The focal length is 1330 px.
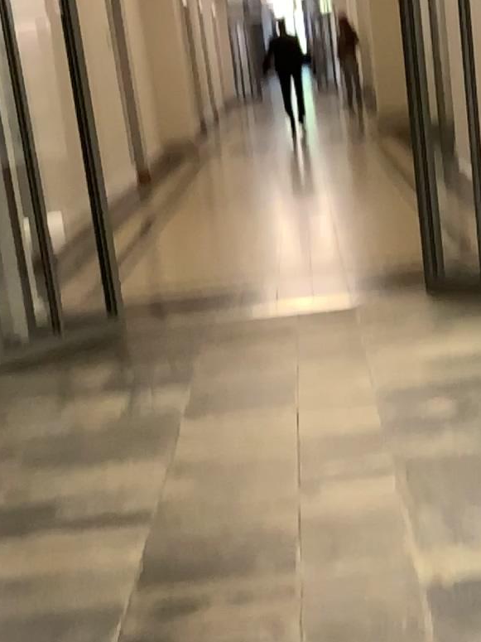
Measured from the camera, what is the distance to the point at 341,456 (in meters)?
4.42

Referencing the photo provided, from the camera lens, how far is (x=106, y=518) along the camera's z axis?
163 inches

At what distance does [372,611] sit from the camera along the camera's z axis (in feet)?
10.6

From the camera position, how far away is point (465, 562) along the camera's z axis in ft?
11.3
